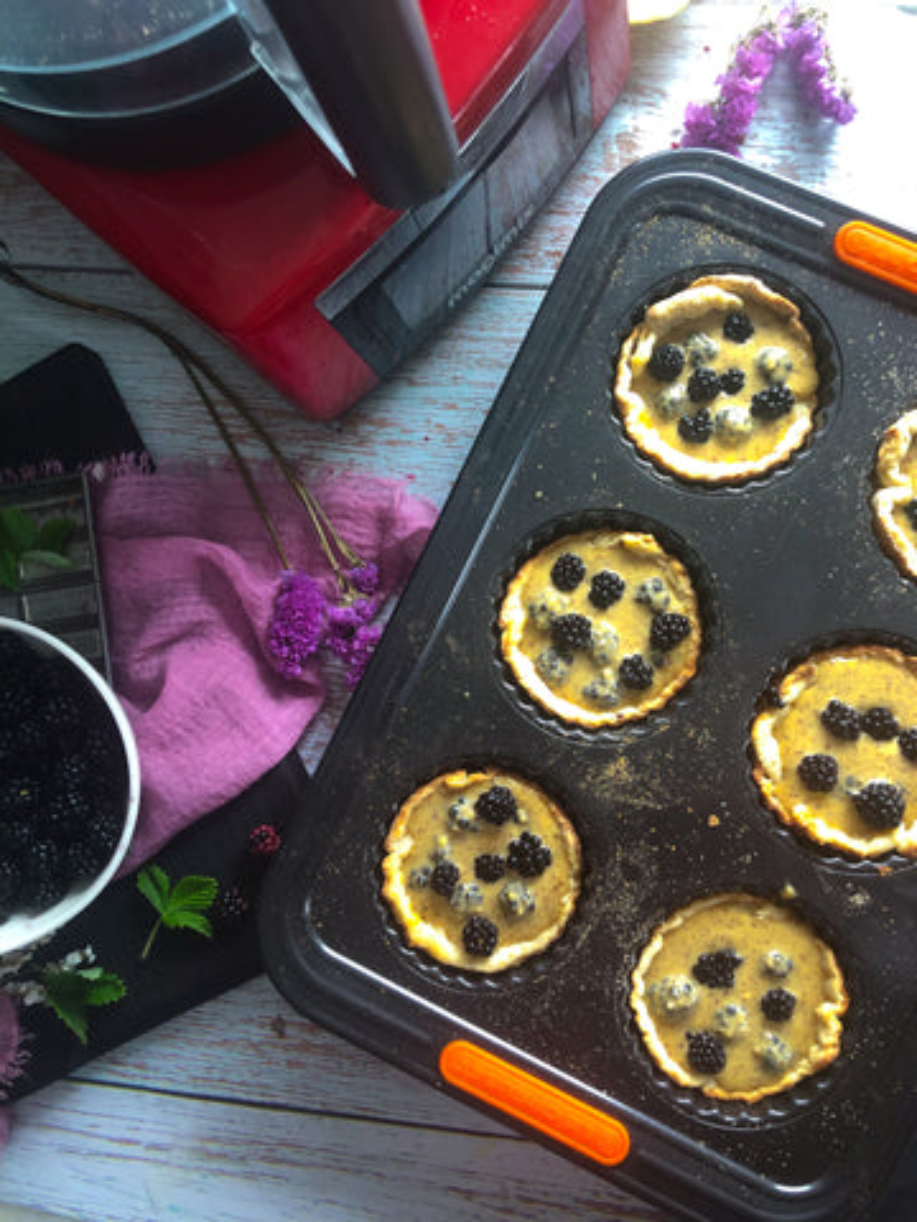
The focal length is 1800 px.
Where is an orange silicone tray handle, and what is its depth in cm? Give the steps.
Pixel: (536, 1103)
Edges: (441, 1052), (627, 1151)
Size in pixels = sqrt((627 - 441)**2 + (1151 - 1052)**2) = 211 px
True size ~ 9.4 cm
Distance from the camera = focal length * true size / size in pixels = 1800 * 9.4 / 211 = 80.2 cm
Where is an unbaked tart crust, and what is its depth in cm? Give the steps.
Pixel: (739, 999)
Edges: (640, 955), (839, 1039)
Size in pixels = sqrt((839 - 640)**2 + (1039 - 955)**2) = 216 px
True size ~ 10.0 cm
Distance from the camera = focal length * true size / size in pixels = 1800 * 10.0 / 216 = 83.3 cm
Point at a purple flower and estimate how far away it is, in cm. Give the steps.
Pixel: (296, 622)
Edges: (289, 678), (304, 574)
Size in pixels = sqrt((304 - 289)**2 + (678 - 574)**2) = 105 px
True size ~ 5.2 cm
Distance from the camera = focal length * true size / size in pixels = 1800 * 5.2 / 105 = 89.1 cm
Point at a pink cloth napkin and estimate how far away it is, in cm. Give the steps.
Pixel: (222, 622)
Edges: (126, 866), (284, 484)
Size in pixels = sqrt((284 - 126)**2 + (866 - 484)**2) = 413 px
True size ~ 20.6 cm
Distance from the camera = focal length * true size / size in pixels = 1800 * 20.6 / 413 = 89.8 cm
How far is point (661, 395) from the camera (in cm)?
85.2
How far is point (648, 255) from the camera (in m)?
0.817
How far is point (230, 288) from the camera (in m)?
0.760
